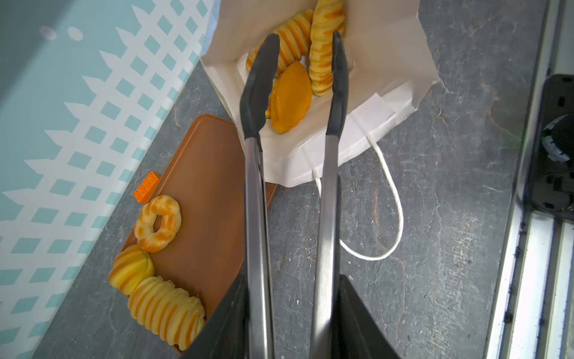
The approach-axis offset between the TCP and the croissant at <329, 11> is 30 centimeters.
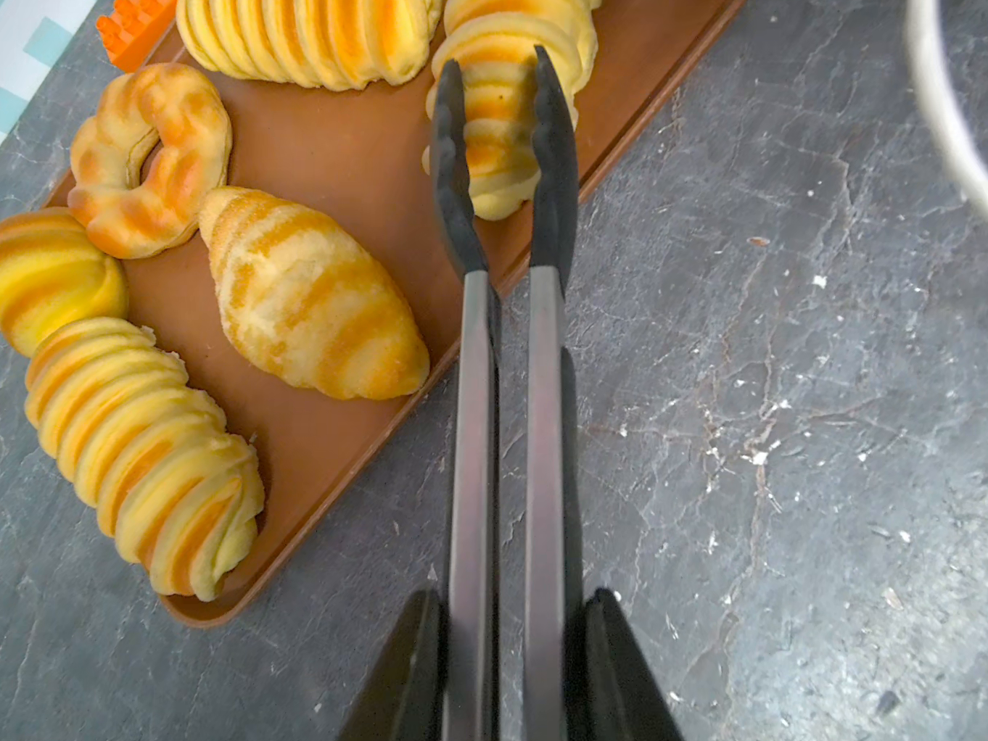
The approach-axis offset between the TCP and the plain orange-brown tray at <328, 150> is 21 centimeters.
